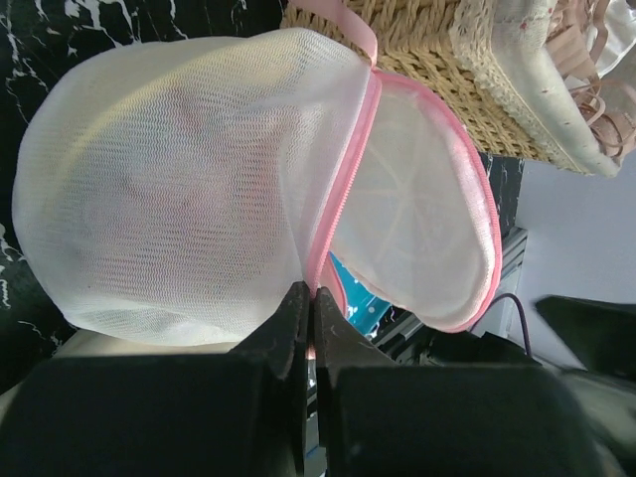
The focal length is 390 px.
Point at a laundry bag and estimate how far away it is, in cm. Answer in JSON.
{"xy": [193, 183], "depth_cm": 15.4}
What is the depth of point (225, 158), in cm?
15.3
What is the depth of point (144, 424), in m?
0.031
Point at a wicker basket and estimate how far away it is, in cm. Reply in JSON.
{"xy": [411, 29], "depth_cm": 20.4}
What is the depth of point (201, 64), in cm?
15.5
